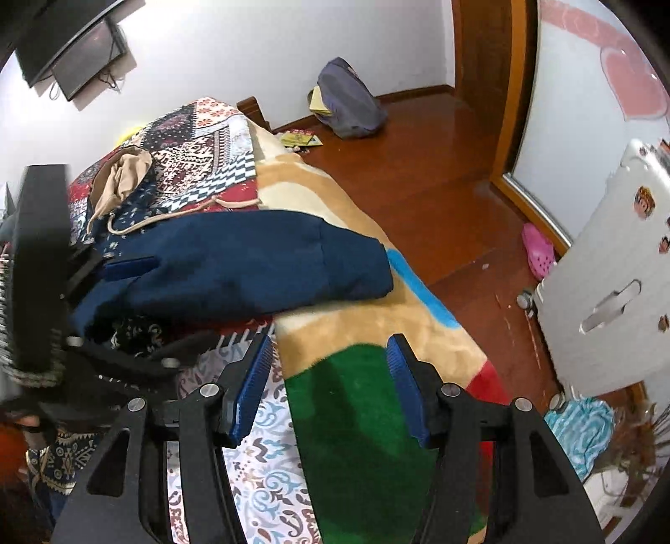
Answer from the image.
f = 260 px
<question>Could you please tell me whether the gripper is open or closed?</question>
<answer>It is open.</answer>
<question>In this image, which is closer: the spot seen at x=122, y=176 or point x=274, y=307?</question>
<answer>Point x=274, y=307.</answer>
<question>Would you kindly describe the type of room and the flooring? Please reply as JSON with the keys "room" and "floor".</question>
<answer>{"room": "bedroom", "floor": "reddish-brown wood"}</answer>
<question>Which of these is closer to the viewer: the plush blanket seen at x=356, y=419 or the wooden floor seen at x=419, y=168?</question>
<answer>The plush blanket.</answer>
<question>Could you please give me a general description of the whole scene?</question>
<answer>A black gripper with blue pads on its fingers reaches over a bed covered in colourful patterned fabrics, where a navy garment with a light drawstring is lying. Beyond the bed, a grey bag rests against the wall on a reddish-brown wooden floor. On the right there is a pink clog near a doorway, along with a white cabinet or appliance with a few stickers on it.</answer>
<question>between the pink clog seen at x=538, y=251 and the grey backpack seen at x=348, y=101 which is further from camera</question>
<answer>The grey backpack.</answer>
